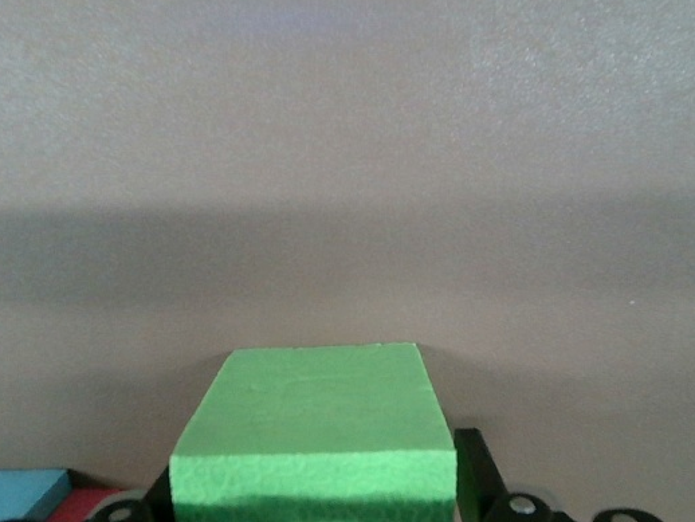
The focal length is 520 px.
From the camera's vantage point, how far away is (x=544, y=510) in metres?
0.106

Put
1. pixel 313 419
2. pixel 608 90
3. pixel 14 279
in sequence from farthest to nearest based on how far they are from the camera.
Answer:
pixel 14 279
pixel 608 90
pixel 313 419

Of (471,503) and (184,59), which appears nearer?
(471,503)

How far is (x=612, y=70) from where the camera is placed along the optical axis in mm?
147

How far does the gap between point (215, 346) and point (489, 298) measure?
90 mm

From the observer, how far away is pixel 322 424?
0.119m

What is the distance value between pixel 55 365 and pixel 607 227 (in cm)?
18.4

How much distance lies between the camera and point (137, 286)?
0.551ft

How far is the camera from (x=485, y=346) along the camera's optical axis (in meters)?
0.167

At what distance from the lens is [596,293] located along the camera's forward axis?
161 mm

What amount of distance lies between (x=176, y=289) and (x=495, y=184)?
0.345ft

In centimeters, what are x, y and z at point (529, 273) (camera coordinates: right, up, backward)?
(5.7, -0.4, -16.1)

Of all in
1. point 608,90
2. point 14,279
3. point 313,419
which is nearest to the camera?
point 313,419

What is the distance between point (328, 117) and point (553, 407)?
0.390 feet

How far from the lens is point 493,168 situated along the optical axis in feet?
0.508

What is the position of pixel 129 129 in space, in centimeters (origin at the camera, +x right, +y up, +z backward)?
(-6.5, 4.0, -15.8)

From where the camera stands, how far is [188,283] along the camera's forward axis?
16.7 centimetres

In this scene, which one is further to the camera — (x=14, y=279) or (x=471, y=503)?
(x=14, y=279)

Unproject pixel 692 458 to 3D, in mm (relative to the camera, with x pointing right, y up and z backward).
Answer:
(118, -68, -171)

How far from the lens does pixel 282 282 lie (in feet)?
0.543

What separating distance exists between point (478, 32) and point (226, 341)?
12.2 cm

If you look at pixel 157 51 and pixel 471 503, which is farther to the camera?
pixel 157 51

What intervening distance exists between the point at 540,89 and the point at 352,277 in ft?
0.261
